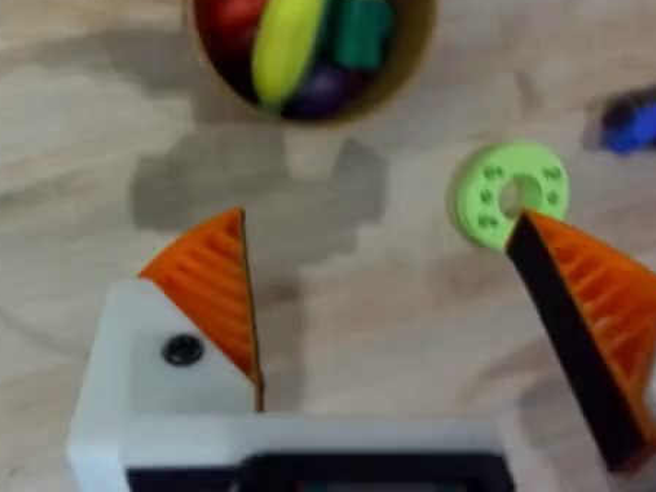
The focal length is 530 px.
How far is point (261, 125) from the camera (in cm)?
39.5
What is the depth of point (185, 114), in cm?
38.6
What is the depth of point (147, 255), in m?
0.390
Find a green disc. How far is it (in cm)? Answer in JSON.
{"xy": [517, 166], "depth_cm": 41.6}
